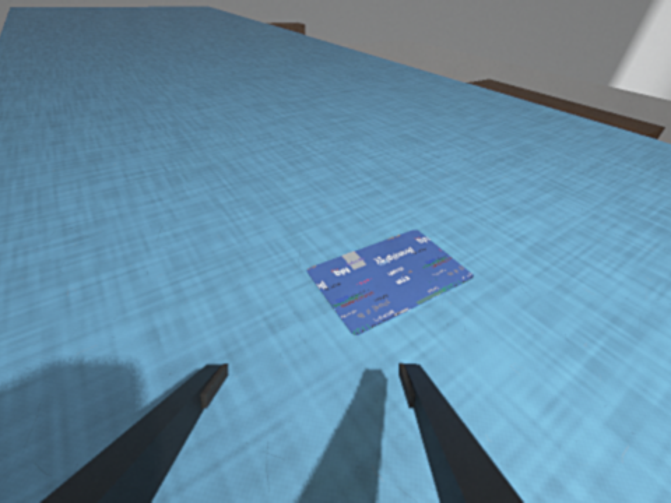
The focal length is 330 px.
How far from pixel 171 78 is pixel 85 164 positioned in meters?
0.287

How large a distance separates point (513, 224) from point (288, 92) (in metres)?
0.368

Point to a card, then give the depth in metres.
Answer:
(386, 280), 0.189 metres

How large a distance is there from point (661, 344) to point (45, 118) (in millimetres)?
554

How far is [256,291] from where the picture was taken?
18.1 cm

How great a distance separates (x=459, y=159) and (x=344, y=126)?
0.136 m

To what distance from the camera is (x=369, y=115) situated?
410 mm

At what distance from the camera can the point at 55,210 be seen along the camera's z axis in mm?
234

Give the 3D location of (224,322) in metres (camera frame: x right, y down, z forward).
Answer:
(-0.055, 0.035, 0.165)

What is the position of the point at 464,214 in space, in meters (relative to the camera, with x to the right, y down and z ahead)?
(0.098, -0.028, 0.246)

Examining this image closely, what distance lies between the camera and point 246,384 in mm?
141

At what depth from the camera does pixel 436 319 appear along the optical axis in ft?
0.556

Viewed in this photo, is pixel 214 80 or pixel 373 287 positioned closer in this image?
pixel 373 287

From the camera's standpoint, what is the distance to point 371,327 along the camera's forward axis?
0.537 ft

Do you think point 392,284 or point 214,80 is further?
point 214,80

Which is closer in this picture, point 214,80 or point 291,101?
point 291,101

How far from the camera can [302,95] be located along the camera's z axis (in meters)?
0.463

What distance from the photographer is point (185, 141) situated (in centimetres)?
32.9
